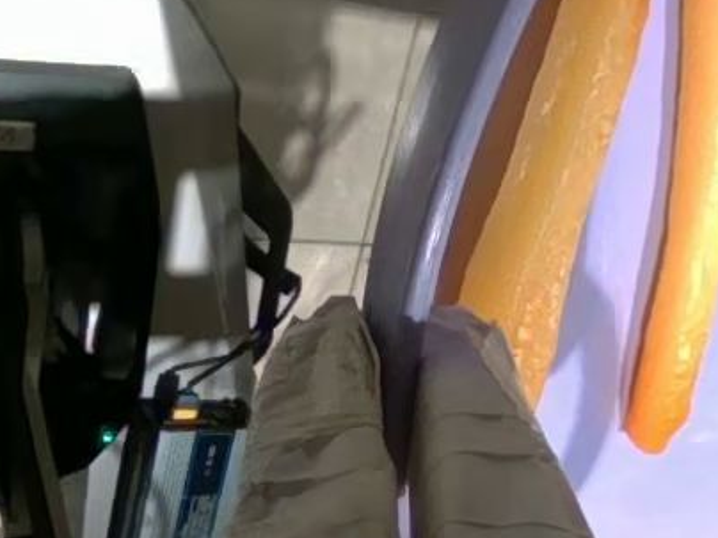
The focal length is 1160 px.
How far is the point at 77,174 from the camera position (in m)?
0.887

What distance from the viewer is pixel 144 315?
96.1 cm

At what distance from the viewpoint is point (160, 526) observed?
95.4cm

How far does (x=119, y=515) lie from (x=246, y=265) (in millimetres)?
238

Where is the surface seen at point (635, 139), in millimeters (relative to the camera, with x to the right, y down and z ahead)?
(36, -17, 163)

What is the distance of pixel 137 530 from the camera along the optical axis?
95.8cm

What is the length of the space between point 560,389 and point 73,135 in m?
0.751

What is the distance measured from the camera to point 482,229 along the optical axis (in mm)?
136

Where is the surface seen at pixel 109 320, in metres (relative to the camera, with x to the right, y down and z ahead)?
(-0.208, 0.043, 0.956)

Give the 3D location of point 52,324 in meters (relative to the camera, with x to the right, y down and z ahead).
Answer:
(-0.248, 0.044, 0.927)

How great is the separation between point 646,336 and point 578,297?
1.8cm

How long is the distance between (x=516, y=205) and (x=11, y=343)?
0.824 meters

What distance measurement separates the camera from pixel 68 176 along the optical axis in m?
0.884

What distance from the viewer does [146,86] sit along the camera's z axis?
2.906 ft

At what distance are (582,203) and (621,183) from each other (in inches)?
0.88

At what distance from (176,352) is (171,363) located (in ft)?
0.034

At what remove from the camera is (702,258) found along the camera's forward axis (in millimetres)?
171

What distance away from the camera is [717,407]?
194 millimetres
